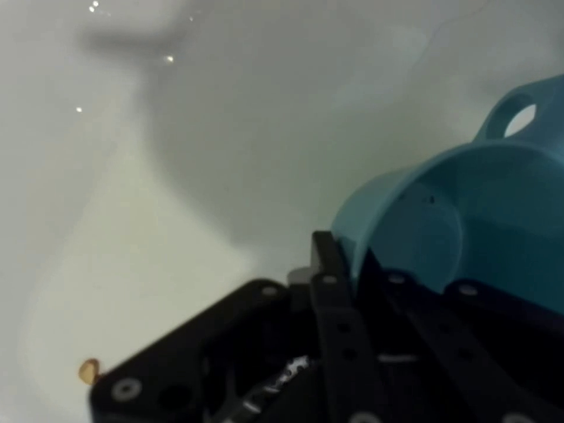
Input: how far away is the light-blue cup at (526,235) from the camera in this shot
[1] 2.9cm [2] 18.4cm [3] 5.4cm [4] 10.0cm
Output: [2] 18.4cm
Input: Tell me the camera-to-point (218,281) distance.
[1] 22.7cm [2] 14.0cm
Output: [1] 22.7cm
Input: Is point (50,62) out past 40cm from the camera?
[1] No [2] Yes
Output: [1] No
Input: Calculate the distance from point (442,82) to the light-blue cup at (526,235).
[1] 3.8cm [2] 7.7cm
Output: [2] 7.7cm
